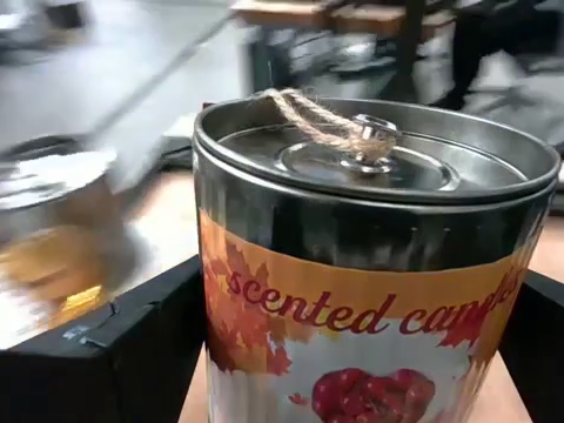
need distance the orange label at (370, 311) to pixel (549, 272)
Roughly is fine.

546 mm.

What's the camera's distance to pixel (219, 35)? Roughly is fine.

3636 mm.

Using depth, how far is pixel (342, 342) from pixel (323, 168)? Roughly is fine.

35 mm.

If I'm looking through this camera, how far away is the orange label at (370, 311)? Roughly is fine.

61 mm.

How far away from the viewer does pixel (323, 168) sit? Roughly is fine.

80 mm.

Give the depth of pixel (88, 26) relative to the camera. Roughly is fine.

3851 mm.

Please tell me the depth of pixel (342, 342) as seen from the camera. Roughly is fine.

64 mm.

